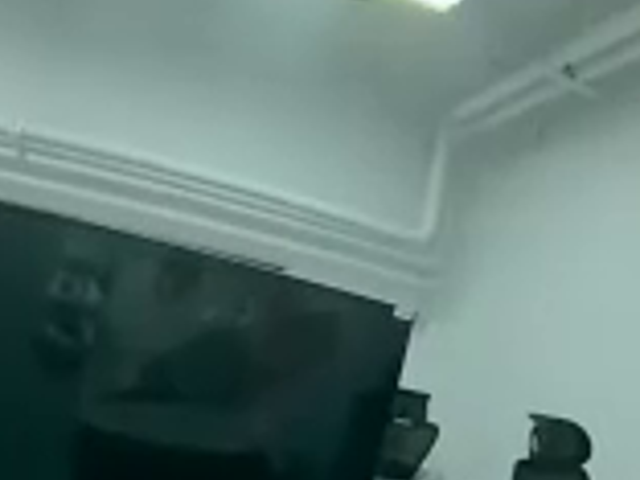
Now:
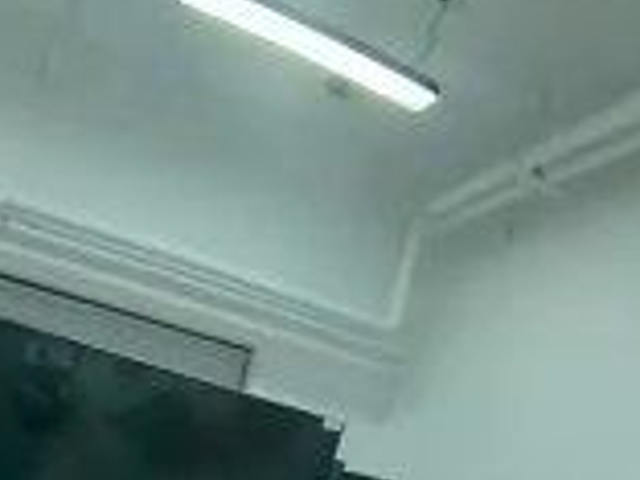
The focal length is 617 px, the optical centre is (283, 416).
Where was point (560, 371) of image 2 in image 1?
[600, 275]
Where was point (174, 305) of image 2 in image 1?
[201, 226]
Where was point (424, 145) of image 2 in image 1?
[450, 47]
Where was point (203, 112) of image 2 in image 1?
[218, 26]
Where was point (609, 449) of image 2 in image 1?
out of view
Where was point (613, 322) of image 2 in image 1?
out of view
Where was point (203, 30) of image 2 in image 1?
out of view
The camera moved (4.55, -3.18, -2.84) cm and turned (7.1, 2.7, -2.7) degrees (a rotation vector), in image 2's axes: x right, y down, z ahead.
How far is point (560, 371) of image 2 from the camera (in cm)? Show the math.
In image 1: (600, 275)
Lens distortion: too large to triangulate
Depth ≈ 288.9 cm
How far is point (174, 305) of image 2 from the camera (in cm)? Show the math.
In image 1: (201, 226)
Lens distortion: small
With the camera's turn undone = (201, 226) rotated by (-7.1, -2.7, 2.7) degrees = (181, 302)
Parallax in x = 181 - 174 = 7 px, too small to triangulate
Depth ≈ 361.1 cm
